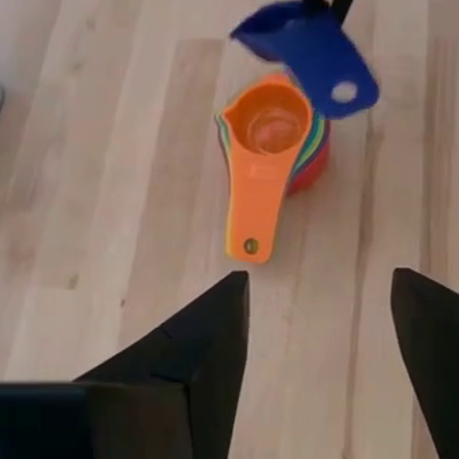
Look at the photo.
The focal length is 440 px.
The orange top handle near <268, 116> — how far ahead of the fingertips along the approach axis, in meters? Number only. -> 0.240
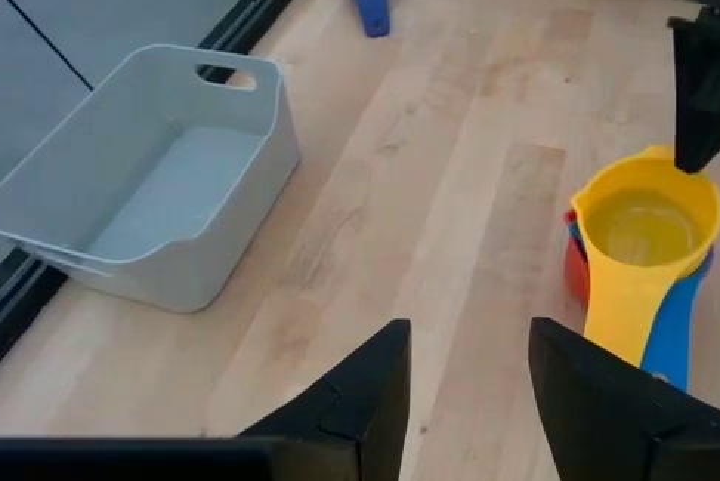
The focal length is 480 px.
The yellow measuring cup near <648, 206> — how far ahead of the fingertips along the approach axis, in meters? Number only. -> 0.213
